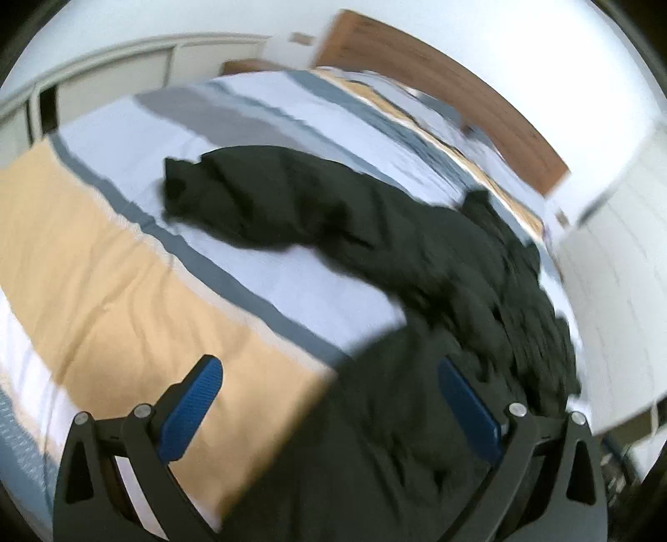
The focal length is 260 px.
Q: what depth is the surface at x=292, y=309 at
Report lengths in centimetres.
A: 24.2 cm.
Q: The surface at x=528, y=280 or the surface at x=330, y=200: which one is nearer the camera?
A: The surface at x=330, y=200.
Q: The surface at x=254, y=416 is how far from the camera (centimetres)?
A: 17.3 cm.
